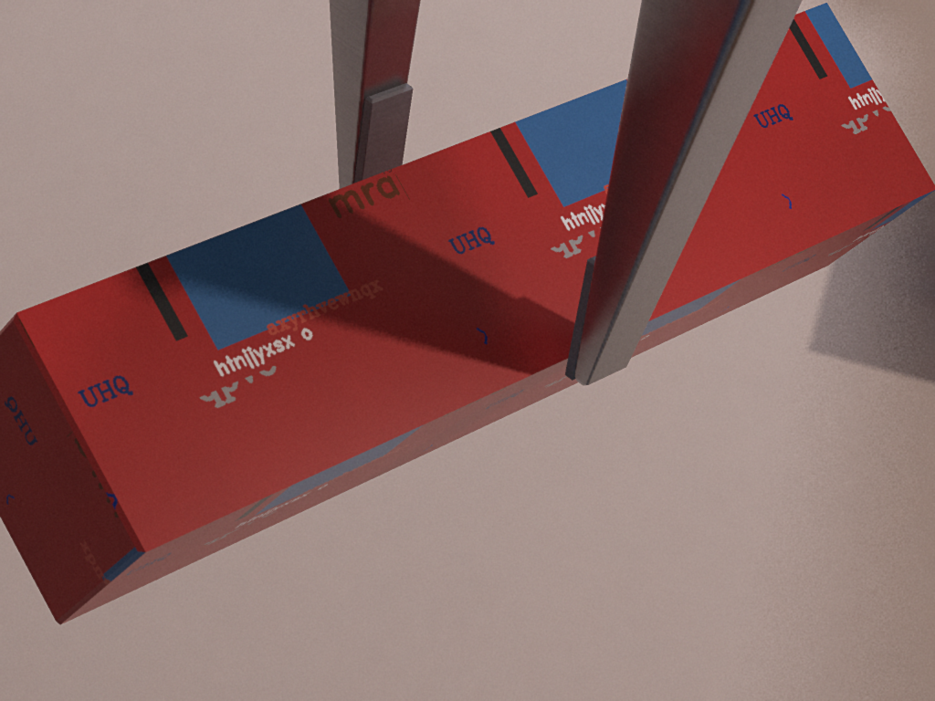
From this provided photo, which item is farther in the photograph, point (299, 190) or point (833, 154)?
point (299, 190)

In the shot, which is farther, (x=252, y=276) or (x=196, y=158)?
(x=196, y=158)

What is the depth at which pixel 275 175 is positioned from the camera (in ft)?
2.666

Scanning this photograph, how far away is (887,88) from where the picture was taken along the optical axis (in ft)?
2.696

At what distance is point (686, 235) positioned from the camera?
481mm

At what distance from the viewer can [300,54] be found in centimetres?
83.0

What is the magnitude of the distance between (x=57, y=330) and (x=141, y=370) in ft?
0.051

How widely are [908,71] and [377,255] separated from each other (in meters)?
0.371

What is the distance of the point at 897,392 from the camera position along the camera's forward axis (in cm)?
77.9

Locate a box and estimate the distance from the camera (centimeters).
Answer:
(395,320), 48.5 centimeters

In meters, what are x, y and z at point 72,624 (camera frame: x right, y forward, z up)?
(-0.106, 0.753, -0.074)

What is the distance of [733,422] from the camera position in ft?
2.545

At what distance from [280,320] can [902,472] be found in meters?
0.333

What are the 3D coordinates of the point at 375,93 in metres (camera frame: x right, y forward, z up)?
(-0.017, 0.521, 0.048)

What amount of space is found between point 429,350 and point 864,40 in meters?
0.376

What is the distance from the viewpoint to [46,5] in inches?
33.05

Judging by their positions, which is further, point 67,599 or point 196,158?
point 196,158

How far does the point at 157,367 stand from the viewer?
0.459 m
